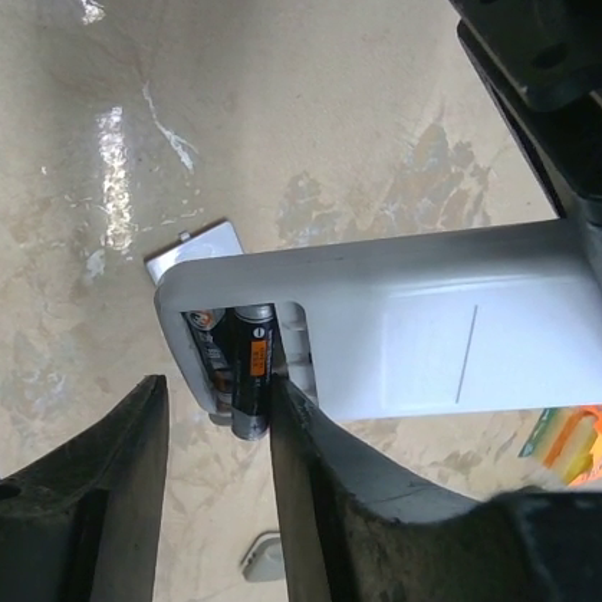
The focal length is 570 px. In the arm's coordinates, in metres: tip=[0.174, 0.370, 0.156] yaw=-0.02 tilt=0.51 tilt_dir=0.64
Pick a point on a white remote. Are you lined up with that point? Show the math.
White remote: at (428, 344)
Going straight down, the gripper lands at: (218, 384)
Gap right in the picture ~ 0.034 m
Gap up in the picture ~ 0.026 m
Picture right, in the arm's axes = (cos(yaw), sin(yaw)) = (cos(-0.02), sin(-0.02)) = (1.000, -0.020)
Picture up, in the arm's axes = (-sin(yaw), cos(yaw)) = (0.020, 1.000)
Move = gap right * picture right + gap up * picture up = 0.034 * (1.000, -0.020) + 0.026 * (0.020, 1.000) = (0.035, 0.025) m
Goal = tip + move = (0.174, 0.370) + (0.035, 0.025) = (0.209, 0.395) m
Distance to move = sqrt(0.035**2 + 0.025**2) = 0.043 m
Lined up (within 0.02 m)? 0.043 >= 0.02, so no
